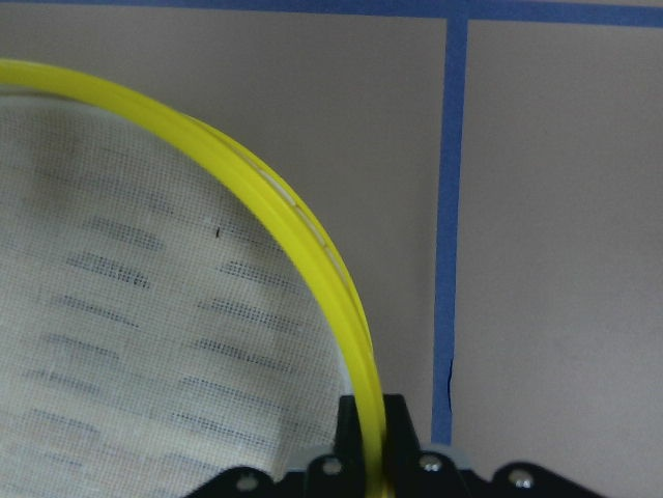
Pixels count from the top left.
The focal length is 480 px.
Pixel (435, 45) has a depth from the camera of 22.7 cm.
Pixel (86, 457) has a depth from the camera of 17.9 cm.
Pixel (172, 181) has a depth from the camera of 16.0 cm.
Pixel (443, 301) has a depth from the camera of 23.0 cm.
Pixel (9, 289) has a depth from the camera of 17.3 cm.
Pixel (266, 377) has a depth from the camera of 17.2 cm.
